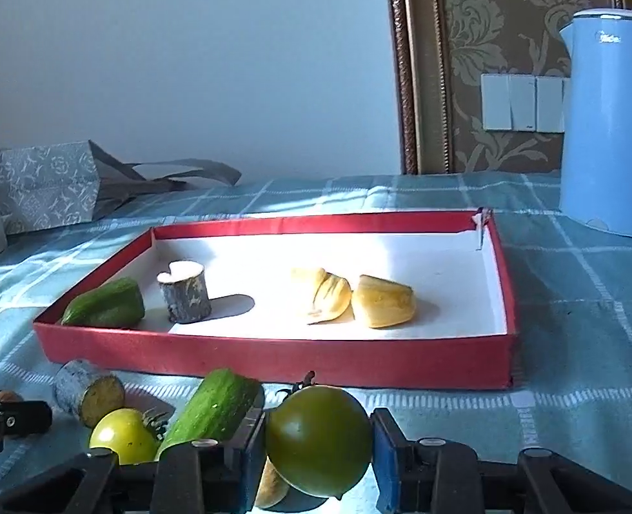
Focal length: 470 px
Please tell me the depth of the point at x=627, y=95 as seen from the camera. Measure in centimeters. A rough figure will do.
The camera is 39 cm from the point at x=627, y=95.
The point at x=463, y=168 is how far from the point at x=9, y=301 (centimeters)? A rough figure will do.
About 66 cm.
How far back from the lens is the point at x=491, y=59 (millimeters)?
It's roughly 666 mm from the lens.
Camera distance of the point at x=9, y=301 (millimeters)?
Depth: 421 mm.
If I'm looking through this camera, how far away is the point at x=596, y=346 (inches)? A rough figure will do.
10 in, roughly.
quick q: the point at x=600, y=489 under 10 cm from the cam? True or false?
True.
